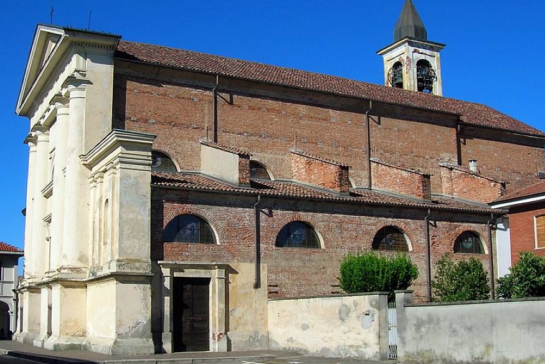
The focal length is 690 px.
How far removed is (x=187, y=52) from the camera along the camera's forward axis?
28.1 m

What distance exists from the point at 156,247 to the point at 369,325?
268 inches

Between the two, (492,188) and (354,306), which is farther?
(492,188)

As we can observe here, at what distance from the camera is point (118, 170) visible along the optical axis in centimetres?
2023

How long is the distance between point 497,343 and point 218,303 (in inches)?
354

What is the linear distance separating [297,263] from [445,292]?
213 inches

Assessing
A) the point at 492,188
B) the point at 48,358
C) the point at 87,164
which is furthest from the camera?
the point at 492,188

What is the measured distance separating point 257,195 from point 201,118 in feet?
15.2

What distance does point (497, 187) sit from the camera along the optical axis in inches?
1107

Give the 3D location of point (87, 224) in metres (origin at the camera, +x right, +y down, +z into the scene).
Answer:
(-6.20, 1.43, 23.06)

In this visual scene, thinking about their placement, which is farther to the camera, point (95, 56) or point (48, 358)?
point (95, 56)

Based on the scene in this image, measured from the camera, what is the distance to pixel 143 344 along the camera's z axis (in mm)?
19447

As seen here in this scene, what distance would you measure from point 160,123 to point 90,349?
27.1 ft

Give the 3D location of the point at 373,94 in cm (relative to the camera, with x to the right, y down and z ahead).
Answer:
(442, -383, 3029)

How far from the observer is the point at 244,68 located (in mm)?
28079

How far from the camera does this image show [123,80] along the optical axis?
954 inches

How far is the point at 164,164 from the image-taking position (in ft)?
80.5

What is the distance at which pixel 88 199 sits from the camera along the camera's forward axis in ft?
76.2

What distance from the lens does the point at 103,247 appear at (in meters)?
21.3

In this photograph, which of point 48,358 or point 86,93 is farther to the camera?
point 86,93

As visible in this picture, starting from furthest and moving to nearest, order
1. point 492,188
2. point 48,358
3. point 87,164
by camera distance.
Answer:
1. point 492,188
2. point 87,164
3. point 48,358

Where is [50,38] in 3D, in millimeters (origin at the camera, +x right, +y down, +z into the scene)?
(-8381, -5426, 25925)

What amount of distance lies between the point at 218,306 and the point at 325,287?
4.05m
